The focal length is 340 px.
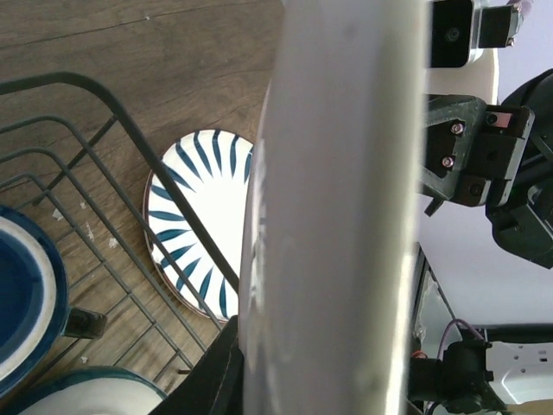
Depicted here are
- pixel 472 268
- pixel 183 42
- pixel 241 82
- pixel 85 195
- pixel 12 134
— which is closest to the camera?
pixel 85 195

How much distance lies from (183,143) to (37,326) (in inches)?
8.98

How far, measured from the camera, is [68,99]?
270mm

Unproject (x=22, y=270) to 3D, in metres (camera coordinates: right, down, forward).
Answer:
(-0.105, 0.024, 0.136)

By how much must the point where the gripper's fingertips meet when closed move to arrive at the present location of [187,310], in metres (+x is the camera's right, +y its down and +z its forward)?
(-0.084, 0.056, 0.211)

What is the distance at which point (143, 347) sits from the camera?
0.296ft

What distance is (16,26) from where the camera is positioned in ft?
0.838

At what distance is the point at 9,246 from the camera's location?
0.440ft

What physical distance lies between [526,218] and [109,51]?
1.290 ft

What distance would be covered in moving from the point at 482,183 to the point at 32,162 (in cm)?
30.9

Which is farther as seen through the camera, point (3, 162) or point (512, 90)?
point (512, 90)

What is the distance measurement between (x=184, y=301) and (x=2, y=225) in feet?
0.588

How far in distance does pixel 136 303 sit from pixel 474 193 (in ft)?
0.821

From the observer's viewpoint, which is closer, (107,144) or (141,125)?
(107,144)

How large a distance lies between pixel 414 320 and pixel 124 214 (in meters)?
0.581

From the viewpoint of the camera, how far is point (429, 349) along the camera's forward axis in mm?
85

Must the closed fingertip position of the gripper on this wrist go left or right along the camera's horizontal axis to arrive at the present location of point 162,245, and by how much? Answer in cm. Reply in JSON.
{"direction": "left", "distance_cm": 8.7}

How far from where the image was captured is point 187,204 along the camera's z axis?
7.62 inches

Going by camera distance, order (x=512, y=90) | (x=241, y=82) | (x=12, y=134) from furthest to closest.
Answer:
1. (x=512, y=90)
2. (x=241, y=82)
3. (x=12, y=134)

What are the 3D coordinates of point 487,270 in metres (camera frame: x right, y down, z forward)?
(0.460, 0.132, 0.742)

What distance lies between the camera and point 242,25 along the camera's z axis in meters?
0.469

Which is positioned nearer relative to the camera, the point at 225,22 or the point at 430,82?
the point at 430,82

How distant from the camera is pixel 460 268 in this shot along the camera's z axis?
30.31 inches

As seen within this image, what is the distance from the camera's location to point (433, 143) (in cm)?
21.8

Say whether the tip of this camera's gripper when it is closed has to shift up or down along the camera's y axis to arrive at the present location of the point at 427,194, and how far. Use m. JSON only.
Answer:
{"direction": "up", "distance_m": 0.045}

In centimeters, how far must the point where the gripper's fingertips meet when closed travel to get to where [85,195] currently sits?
17.6

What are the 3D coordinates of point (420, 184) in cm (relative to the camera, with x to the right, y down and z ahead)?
(8.8, -1.6, 21.2)
